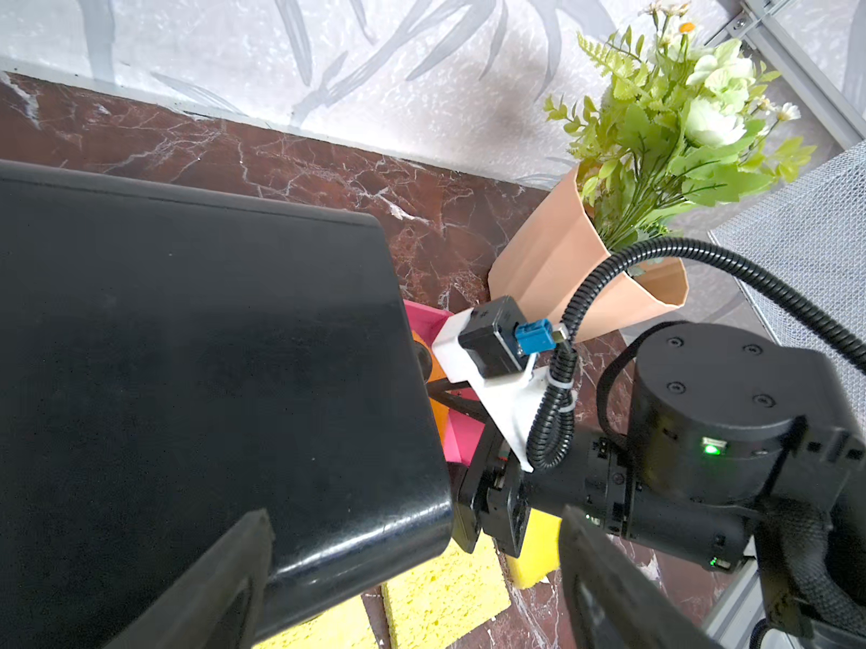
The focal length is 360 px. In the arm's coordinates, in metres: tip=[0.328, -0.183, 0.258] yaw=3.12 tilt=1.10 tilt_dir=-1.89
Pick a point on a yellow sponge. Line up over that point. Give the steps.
Yellow sponge: pixel (449, 593)
Spot straight below the gripper: (333, 539)
Gap right in the picture ≈ 0.170 m
Gap up in the picture ≈ -0.029 m
Picture right, in the arm's axes = (cos(yaw), sin(yaw)) = (cos(3.12), sin(3.12)) = (-1.000, 0.022)
Picture up, in the arm's axes = (-sin(yaw), cos(yaw)) = (-0.022, -1.000)
Move = gap right · picture right + gap up · picture up = 0.170 · (-1.000, 0.022) + (-0.029) · (-0.022, -1.000) = (-0.169, 0.033) m
Goal = tip + move = (0.328, -0.183) + (-0.169, 0.033) = (0.159, -0.150) m
Length of the move = √((-0.169)² + 0.033²) = 0.172 m
Lined up already (within 0.02 m)? 0.172 ≥ 0.02, so no
